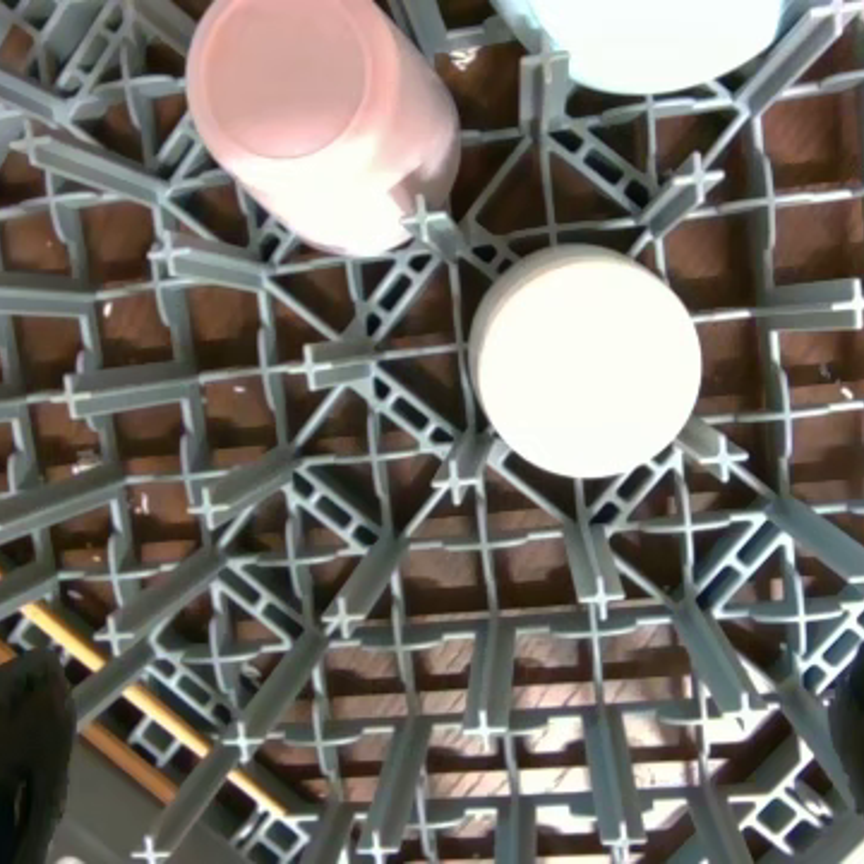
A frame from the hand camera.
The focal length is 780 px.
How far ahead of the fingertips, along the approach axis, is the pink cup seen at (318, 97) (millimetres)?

About 138 mm along the axis.

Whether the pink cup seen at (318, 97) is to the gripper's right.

no

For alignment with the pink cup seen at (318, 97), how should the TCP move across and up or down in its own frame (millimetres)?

Move 32 mm to the left and 66 mm up.

